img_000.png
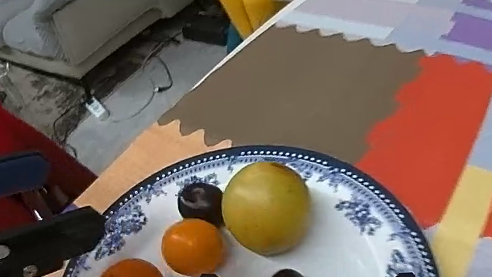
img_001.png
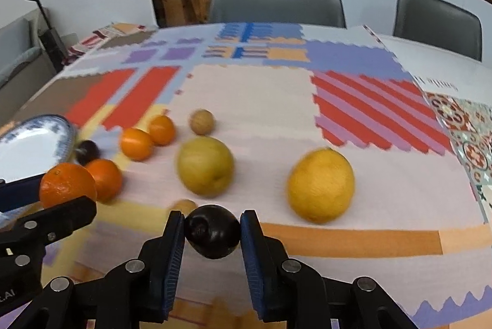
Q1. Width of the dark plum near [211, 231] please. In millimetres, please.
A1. 25

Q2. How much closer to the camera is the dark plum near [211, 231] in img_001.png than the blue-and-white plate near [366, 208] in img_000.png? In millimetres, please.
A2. 125

